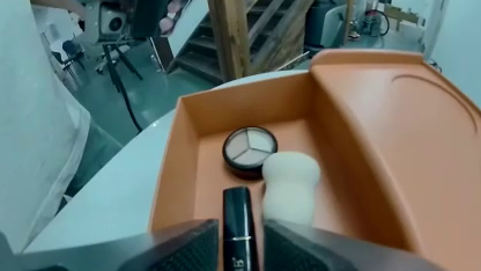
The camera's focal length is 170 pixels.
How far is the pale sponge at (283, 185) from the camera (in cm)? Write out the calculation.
Physical size ≈ 3.3 cm
Endpoints: (265, 184), (316, 189)
Size in the image = √((316 − 265)² + (189 − 184)²) = 51 px
Depth = focal length × physical size / size in the image = 170 × 3.3 / 51 = 11.0 cm
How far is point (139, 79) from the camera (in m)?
2.175
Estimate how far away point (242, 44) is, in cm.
100.3
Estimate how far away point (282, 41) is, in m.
1.476
